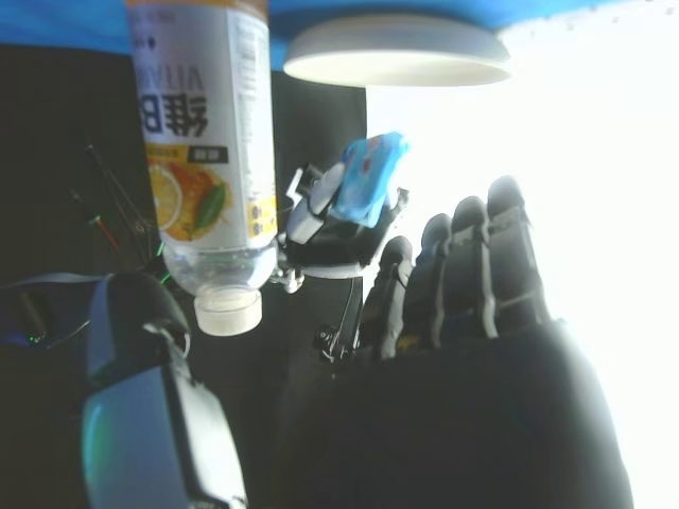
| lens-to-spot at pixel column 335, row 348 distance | 62 cm |
